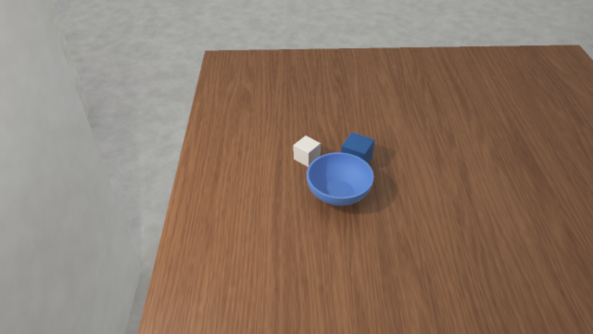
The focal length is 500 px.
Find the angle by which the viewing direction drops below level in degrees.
42
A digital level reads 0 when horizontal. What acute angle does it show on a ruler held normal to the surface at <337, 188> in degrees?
90
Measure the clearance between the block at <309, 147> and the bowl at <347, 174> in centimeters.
2.2
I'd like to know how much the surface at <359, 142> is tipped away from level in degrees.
0
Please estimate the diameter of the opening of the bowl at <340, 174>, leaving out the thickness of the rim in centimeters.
8.3
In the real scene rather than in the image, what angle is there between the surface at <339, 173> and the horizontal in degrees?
38
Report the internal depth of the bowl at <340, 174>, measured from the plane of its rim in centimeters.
3.1
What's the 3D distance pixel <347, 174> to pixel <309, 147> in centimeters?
6.7
